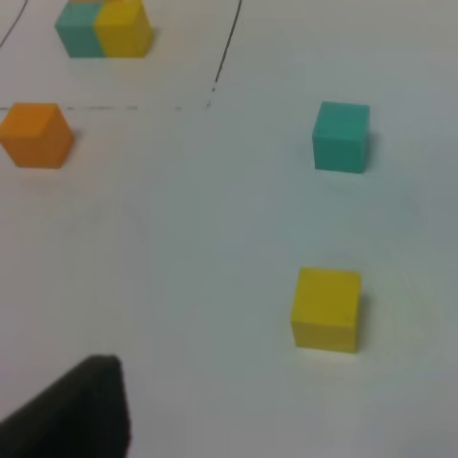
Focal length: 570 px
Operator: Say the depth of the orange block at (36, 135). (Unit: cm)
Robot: About 43.4 centimetres from the camera.
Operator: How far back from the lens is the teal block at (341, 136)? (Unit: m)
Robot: Roughly 0.406 metres from the viewpoint.
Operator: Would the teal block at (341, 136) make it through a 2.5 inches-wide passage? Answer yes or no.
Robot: yes
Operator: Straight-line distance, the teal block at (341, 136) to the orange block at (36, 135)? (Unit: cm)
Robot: I get 22.8 centimetres.
